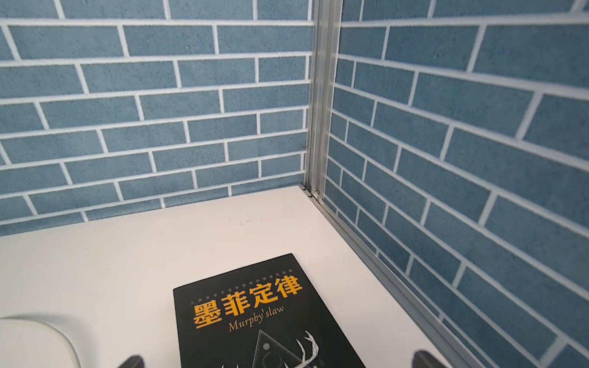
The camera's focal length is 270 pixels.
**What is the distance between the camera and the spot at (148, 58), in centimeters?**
38 cm.

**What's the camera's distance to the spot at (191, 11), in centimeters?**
38 cm.

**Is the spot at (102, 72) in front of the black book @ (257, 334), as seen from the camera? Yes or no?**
No.

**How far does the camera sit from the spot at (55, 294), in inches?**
11 in.

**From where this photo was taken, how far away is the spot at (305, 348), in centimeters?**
24 cm.

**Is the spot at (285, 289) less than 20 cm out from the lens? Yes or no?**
No.

